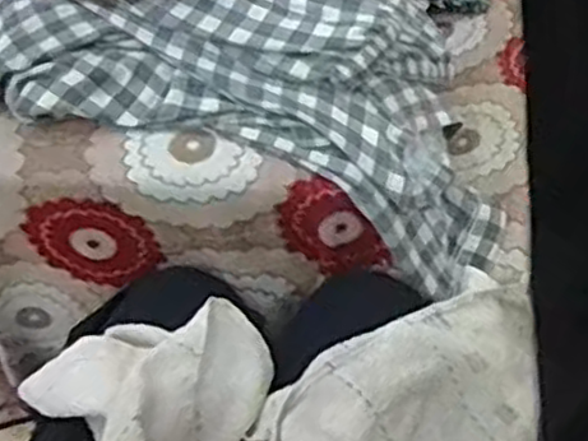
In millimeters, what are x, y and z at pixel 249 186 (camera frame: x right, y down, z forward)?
(-36, -28, 694)

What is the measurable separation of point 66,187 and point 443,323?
0.323 m

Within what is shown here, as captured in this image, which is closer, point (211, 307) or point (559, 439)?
point (559, 439)

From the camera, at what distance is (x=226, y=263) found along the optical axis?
75.0 cm

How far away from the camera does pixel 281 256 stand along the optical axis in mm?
738

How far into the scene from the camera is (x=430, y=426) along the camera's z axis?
59.9 centimetres

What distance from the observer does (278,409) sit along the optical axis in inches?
23.49

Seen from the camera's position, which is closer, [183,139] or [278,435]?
[278,435]

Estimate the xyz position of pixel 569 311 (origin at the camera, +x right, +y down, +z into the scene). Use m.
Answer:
(0.185, 0.060, 0.574)

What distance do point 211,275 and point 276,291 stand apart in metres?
0.058

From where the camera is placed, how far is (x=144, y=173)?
704 mm

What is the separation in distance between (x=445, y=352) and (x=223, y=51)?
1.009 ft

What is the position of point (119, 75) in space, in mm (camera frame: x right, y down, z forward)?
(-148, -123, 723)

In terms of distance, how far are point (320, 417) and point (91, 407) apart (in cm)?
14.9

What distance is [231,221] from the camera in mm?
706

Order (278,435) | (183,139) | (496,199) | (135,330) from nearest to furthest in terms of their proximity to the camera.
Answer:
(278,435)
(135,330)
(183,139)
(496,199)

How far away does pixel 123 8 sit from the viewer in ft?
2.438

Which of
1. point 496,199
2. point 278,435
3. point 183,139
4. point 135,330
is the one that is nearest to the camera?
point 278,435

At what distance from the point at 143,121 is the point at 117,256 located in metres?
0.123

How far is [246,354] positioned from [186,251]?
139 mm

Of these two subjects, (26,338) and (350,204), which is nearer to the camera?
(350,204)

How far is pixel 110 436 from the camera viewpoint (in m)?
0.545

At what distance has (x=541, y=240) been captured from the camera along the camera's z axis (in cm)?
56.3
